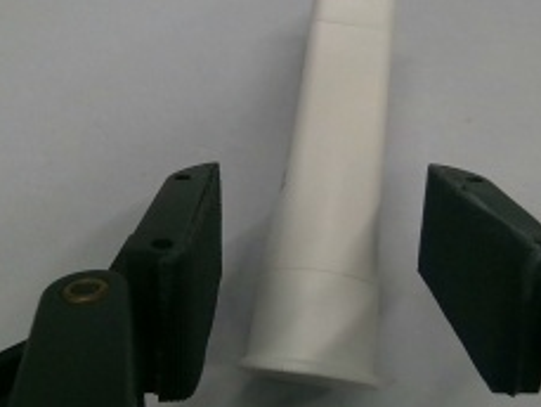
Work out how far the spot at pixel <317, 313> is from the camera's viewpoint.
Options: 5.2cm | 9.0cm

9.0cm

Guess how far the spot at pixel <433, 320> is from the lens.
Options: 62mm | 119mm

119mm

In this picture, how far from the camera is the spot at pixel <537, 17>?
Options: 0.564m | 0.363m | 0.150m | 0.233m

0.150m

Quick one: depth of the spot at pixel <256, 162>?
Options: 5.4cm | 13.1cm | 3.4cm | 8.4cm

13.1cm

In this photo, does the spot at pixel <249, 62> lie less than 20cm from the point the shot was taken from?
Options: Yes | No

Yes

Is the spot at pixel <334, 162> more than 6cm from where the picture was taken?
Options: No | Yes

Yes

